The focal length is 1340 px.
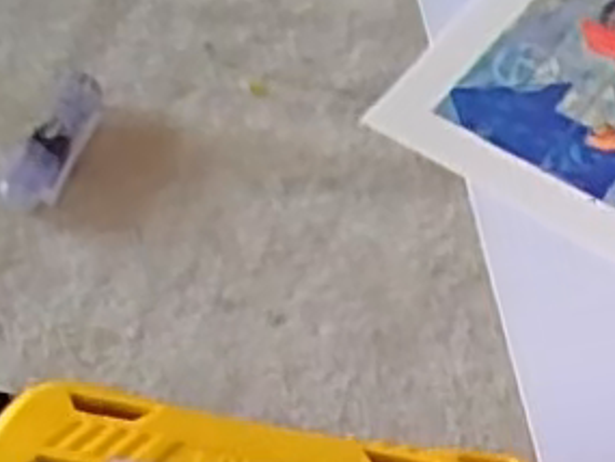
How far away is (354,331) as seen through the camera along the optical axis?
1.129ft

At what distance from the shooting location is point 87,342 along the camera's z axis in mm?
341

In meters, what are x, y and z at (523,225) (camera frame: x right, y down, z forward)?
(0.059, -0.002, 0.362)

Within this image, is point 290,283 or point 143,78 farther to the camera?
point 143,78

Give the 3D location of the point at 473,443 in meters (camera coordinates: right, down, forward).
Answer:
(0.040, 0.052, 0.323)

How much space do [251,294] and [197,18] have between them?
0.327 feet

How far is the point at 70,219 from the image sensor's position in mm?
365

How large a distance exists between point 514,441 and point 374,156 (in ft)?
0.308

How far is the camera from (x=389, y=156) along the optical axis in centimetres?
37.4

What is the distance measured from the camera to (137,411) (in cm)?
31.6

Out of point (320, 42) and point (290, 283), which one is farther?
point (320, 42)

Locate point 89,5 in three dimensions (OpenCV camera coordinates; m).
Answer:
(-0.065, -0.068, 0.414)

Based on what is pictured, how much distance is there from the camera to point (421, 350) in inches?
13.39

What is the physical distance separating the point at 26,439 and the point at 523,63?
18.0cm

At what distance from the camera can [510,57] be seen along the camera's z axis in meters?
0.394

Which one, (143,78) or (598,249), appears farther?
(143,78)

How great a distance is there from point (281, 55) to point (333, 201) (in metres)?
0.057

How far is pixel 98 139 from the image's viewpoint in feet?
1.245

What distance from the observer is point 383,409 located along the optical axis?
0.326 m

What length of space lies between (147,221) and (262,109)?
4.9cm

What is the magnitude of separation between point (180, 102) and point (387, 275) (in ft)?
0.272
